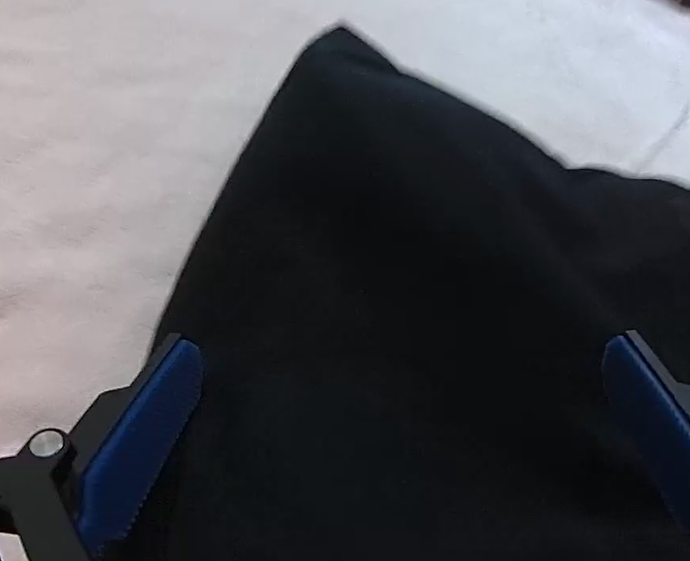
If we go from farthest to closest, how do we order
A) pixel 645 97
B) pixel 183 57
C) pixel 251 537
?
pixel 645 97
pixel 183 57
pixel 251 537

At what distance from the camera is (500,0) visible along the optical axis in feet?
1.612

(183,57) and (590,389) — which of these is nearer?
(590,389)

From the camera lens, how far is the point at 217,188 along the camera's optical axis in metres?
0.210

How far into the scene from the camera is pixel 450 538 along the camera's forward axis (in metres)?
0.112

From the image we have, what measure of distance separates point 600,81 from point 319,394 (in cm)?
45.0

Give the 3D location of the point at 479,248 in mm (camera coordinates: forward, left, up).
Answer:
(146, -41, 9)

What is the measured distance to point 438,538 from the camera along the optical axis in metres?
0.112

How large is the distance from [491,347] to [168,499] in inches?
3.86

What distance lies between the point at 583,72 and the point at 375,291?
414mm

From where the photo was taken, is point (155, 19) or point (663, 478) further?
point (155, 19)

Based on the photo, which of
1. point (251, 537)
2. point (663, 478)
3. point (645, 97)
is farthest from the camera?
point (645, 97)

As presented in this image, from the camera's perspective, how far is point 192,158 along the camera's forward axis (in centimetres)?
21.8

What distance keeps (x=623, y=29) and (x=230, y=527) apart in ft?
2.560

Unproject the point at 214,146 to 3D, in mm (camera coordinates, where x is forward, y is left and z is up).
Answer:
(225, 64, 62)

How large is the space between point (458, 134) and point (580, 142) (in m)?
0.205

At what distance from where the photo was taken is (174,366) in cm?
10.7

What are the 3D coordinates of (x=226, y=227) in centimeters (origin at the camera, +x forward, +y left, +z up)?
(14.9, 3.7, 1.6)

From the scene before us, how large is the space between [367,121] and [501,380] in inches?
3.82

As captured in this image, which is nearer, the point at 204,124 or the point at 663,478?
the point at 663,478

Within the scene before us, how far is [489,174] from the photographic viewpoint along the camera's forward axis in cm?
16.3

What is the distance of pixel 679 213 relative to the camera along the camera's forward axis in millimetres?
191

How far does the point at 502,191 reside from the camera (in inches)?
6.30
